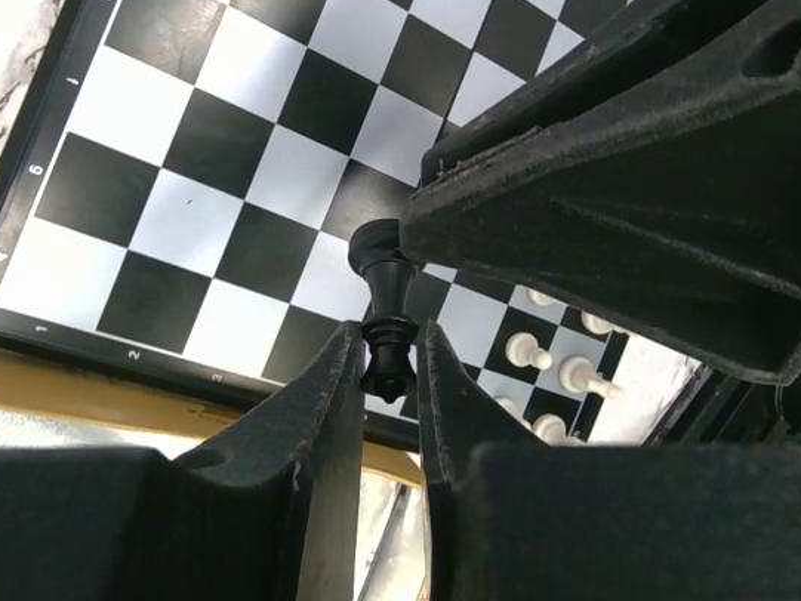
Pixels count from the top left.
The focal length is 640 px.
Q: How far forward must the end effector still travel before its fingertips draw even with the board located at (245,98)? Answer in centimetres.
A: 11.6
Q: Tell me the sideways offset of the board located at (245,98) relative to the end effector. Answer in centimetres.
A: 5.8 left
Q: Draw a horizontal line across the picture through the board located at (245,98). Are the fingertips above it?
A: no
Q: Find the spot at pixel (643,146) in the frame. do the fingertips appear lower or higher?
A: lower
